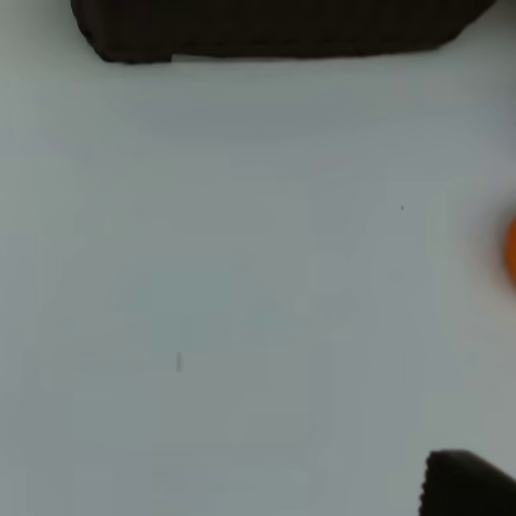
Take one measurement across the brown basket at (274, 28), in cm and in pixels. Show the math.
Actual span ≈ 23.5 cm
Opposite edges: (81, 32), (460, 32)
Span in pixels = 460 - 81 = 379 px
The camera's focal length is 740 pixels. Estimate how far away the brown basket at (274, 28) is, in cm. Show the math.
Distance from the camera = focal length * actual span / span in pixels = 740 * 23.5 / 379 = 45.9 cm
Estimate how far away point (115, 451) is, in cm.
39.7
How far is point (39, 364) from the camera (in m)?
0.41
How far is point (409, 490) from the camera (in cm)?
40.1
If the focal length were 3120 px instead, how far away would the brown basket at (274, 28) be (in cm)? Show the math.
Distance from the camera = focal length * actual span / span in pixels = 3120 * 23.5 / 379 = 193.5 cm
